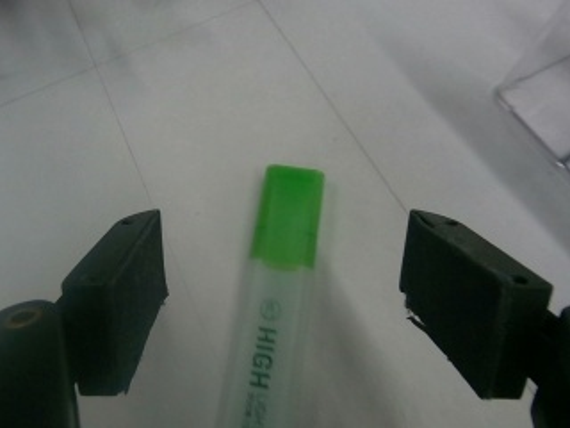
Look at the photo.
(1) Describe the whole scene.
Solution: A pen-like item with a bright green end and a translucent, pale body lies on a white surface marked with thin lines. Two dark gripper fingers reach in from the left and right sides, and part of a clear, transparent object shows at the upper right.
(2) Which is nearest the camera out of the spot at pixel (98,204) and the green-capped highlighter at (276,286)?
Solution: green-capped highlighter at (276,286)
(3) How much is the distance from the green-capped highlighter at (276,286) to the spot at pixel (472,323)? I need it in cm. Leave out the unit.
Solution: 7.0
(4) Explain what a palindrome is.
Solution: A palindrome is a word or phrase that reads the same forwards and backwards.
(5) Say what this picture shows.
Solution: It shows a green-ended highlighter on a white surface between the dark fingers of a gripper.
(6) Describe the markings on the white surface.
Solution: Thin, straight dark lines cross it.
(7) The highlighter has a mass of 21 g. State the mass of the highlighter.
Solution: 21 g
